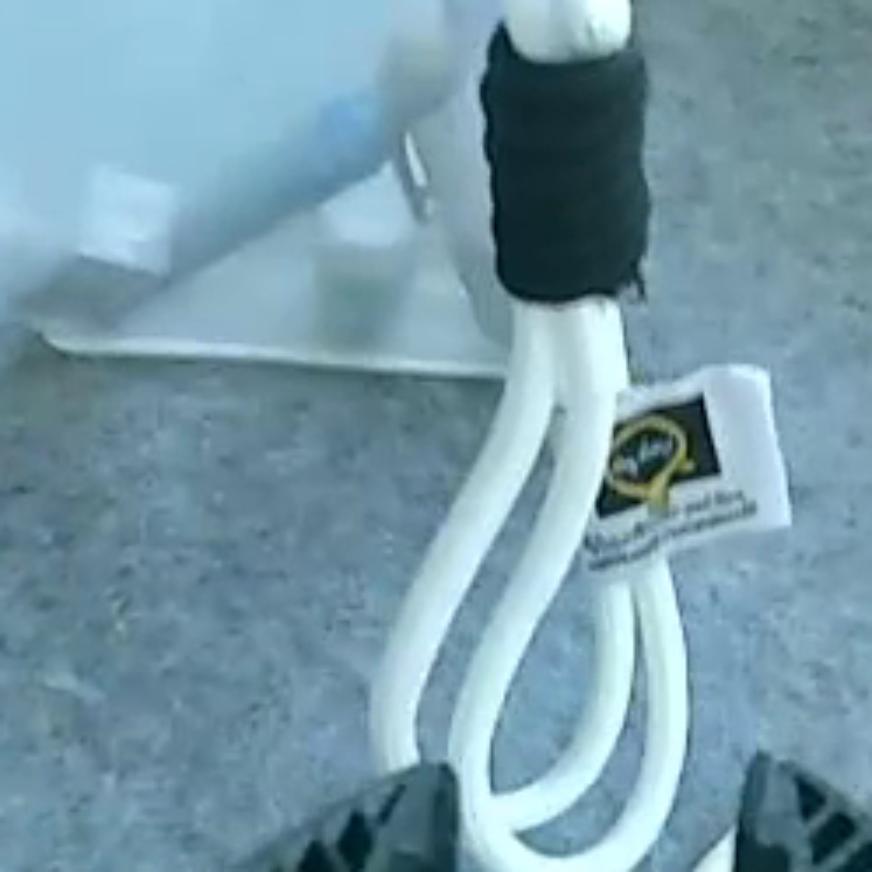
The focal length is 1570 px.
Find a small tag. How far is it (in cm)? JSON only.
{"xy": [698, 471], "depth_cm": 18.0}
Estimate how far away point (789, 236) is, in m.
0.36
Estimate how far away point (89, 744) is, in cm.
27.4
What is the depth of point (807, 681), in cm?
28.0
